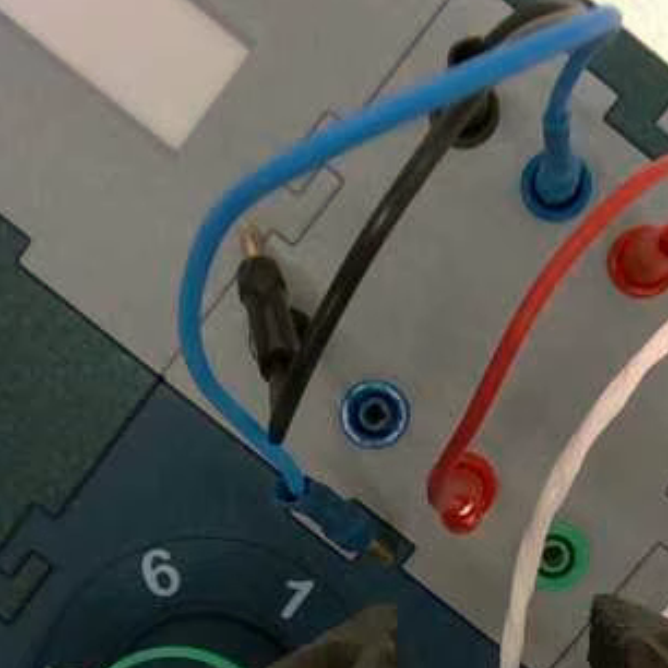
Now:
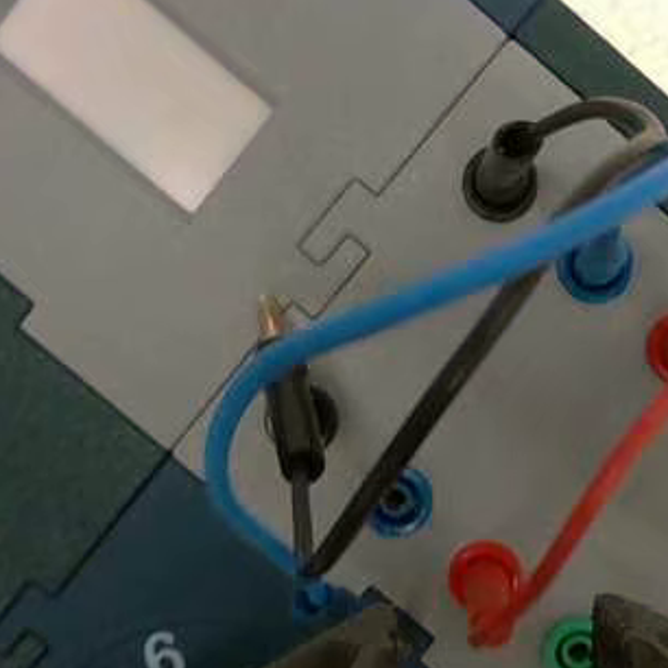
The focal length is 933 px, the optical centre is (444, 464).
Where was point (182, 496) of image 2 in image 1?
[174, 418]
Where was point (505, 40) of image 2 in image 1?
out of view
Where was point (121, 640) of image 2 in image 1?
[120, 558]
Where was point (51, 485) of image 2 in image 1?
[51, 411]
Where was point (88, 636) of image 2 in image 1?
[89, 554]
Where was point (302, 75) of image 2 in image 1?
[276, 16]
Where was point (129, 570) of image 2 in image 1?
[126, 490]
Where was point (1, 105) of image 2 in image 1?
out of view
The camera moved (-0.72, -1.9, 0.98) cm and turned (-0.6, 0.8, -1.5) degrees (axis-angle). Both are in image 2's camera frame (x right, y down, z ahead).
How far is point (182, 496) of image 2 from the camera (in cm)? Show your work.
In image 1: (174, 418)
Lens distortion: small
Corrected for the turn = (174, 418) rotated by (0.6, -0.8, 1.5) degrees = (161, 401)
Parallax in y = 401 - 496 = -95 px
Pixels from centre = 401 - 464 = -63 px
Depth = (focal length * move down - pixels from centre * move ahead) / parallax = (933 * (-1.9) - (-63) * 0.98) / (-95) = (-1772.7 - (-61.74)) / (-95) = -1710.96 / (-95) = 18.0 cm
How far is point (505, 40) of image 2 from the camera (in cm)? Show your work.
In image 1: out of view, so can't triangulate
Estimated depth ≈ 16.9 cm
